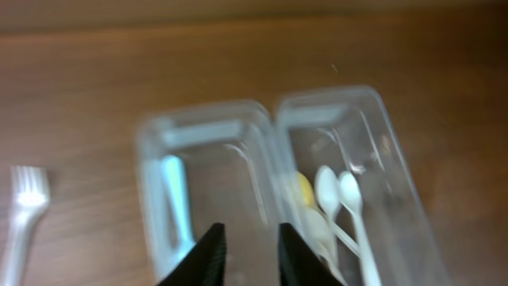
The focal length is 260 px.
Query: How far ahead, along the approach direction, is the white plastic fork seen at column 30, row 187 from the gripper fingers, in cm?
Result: Measured along the approach axis, the fingertips are short of the white plastic fork seen at column 30, row 187 by 17.3 centimeters.
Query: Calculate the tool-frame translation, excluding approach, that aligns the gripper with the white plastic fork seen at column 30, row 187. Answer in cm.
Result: Aligning the claw with the white plastic fork seen at column 30, row 187 in the gripper frame takes 26.2 centimeters left and 10.5 centimeters down.
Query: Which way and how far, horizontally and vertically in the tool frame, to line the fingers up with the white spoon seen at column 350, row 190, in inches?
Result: The in-plane displacement from the gripper axis to the white spoon seen at column 350, row 190 amounts to 5.2 inches right and 5.5 inches down.
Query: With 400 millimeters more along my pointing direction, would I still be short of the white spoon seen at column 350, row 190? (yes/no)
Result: no
